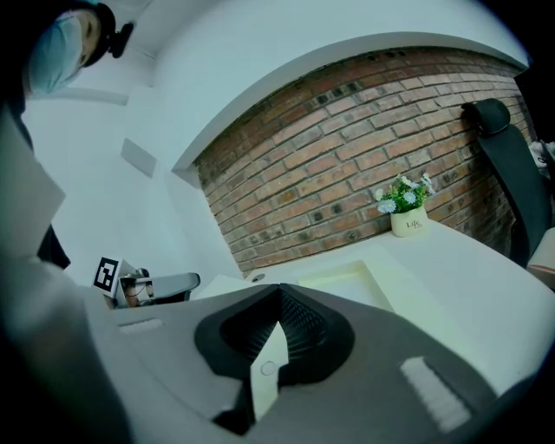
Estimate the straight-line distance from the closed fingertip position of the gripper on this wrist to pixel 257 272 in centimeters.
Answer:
53.7

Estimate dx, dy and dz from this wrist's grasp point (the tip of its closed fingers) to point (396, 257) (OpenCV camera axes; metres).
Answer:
(0.309, 0.045, 0.158)

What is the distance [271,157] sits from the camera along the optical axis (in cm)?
50.2

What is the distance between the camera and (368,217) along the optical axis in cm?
42.2

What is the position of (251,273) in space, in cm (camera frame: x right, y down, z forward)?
(-14.1, 26.8, 62.2)

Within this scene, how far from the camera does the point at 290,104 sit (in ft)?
1.383

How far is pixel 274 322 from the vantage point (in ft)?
0.318

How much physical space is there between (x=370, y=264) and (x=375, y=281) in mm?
50

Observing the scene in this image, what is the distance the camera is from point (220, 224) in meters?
0.673

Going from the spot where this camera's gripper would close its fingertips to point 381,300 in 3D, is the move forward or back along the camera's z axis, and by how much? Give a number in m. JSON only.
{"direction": "forward", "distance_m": 0.059}

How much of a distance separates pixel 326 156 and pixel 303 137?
0.379ft

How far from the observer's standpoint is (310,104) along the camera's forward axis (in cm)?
39.7

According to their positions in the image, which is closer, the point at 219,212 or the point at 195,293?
the point at 195,293

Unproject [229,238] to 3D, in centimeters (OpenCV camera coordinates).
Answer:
(-26.6, 9.6, 67.2)

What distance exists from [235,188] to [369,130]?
1.968ft

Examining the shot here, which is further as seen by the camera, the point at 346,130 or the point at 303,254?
the point at 303,254

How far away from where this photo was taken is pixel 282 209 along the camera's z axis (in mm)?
534

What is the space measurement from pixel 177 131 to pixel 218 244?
1.971ft

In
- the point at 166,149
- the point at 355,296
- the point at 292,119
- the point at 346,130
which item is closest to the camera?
the point at 355,296

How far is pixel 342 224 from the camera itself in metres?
0.462

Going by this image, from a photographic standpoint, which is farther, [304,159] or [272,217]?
[272,217]

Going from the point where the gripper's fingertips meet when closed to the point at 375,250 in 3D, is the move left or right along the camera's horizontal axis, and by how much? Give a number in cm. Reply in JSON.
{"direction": "right", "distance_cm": 23.0}

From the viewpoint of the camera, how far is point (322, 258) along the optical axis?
473 millimetres

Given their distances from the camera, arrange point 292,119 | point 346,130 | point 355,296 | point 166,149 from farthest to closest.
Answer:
1. point 166,149
2. point 292,119
3. point 346,130
4. point 355,296

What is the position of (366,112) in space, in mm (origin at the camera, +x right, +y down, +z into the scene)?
(311, -385, 337)

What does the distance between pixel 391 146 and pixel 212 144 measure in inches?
30.99

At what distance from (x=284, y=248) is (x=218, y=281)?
0.300 meters
